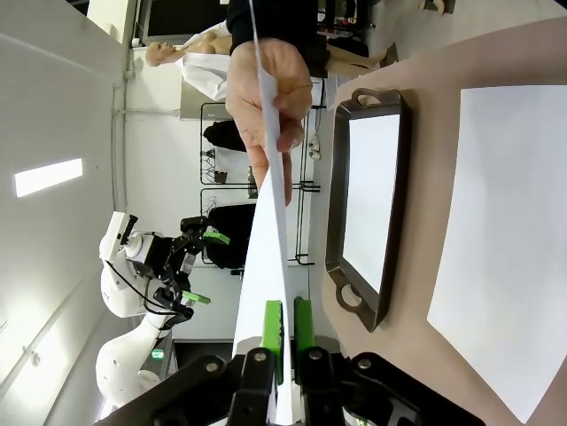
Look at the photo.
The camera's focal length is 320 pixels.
Distance of point (447, 224) from camera < 0.2 meters? Return a boolean. -> False
Compute the norm of the vector from point (49, 75) to point (95, 291). Use m. -> 2.31 meters.
what depth is point (322, 248) at
Use m. -> 4.09 meters.
Now find how far point (178, 263) is from point (180, 92). Use m. -> 3.98 meters.
